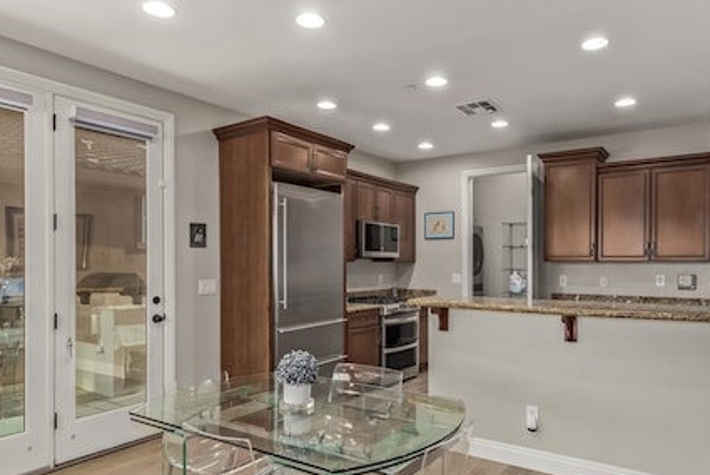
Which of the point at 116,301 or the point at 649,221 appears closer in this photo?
the point at 116,301

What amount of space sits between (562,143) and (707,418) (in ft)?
11.4

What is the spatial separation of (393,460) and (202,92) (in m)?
3.42

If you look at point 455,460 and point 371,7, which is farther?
point 371,7

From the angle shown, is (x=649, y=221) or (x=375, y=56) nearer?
(x=375, y=56)

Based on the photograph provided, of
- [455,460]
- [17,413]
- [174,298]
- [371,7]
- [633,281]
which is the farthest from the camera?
[633,281]

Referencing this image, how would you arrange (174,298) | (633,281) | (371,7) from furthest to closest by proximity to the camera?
(633,281)
(174,298)
(371,7)

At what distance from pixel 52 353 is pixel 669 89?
4720 millimetres

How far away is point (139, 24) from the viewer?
118 inches

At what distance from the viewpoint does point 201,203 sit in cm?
427

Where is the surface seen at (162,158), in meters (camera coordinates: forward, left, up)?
(4.04, 1.45, 0.60)

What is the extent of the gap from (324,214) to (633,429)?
2.92 meters

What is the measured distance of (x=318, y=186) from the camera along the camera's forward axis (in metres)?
4.80

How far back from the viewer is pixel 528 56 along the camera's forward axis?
127 inches

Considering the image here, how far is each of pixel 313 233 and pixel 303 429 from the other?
257cm

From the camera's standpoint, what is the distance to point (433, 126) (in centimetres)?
494

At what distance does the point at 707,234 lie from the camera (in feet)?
14.2

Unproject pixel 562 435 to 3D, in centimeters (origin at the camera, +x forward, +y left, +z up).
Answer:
(304, -132, -126)

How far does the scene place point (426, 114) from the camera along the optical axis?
4555mm

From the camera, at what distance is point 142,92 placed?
396cm

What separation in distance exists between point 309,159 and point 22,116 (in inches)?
77.6

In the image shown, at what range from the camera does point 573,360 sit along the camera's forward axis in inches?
119

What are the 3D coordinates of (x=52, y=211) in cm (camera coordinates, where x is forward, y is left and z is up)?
(337, 190, 15)
